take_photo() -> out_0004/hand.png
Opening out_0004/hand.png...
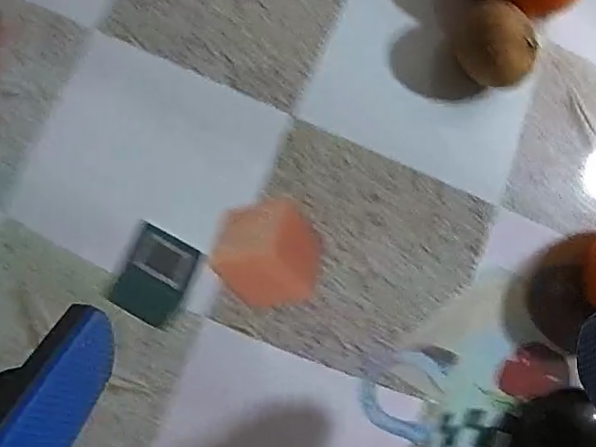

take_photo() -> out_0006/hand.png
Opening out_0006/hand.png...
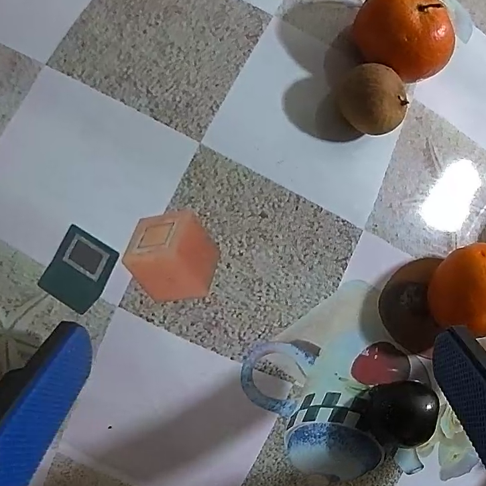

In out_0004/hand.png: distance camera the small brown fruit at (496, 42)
6.0 inches

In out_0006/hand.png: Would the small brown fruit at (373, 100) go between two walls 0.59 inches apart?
No

